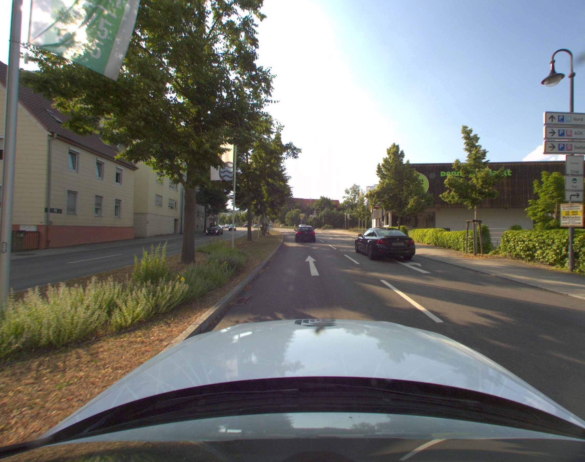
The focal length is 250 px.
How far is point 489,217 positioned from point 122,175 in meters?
42.2

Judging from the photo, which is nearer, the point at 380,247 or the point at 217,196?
the point at 380,247

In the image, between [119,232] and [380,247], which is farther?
[119,232]

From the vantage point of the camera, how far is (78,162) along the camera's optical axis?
18815 mm

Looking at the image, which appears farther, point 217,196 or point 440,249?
point 217,196

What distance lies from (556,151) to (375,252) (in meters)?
6.33

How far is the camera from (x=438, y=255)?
11403mm

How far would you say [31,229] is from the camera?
16211 mm

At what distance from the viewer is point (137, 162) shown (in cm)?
736

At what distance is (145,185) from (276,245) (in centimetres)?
1956

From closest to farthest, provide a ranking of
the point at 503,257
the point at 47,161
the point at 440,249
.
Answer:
the point at 503,257 → the point at 440,249 → the point at 47,161

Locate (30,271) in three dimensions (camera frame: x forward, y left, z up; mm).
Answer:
(9406, 8896, -1364)

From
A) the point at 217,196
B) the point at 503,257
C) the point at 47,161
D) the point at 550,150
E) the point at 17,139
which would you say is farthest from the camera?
the point at 217,196

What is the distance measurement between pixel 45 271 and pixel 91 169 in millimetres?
13824

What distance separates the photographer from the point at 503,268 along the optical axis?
305 inches

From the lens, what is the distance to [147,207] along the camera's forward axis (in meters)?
28.7

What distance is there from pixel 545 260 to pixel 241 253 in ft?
35.3

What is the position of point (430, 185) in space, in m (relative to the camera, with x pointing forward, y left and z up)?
(29.52, -17.05, 5.48)

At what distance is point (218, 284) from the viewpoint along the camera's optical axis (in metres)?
6.21

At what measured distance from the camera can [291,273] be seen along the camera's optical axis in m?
7.87

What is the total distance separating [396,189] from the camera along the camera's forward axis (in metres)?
22.6

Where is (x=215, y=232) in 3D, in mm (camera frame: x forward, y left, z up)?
(37471, 10848, -123)

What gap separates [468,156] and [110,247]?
22510 mm
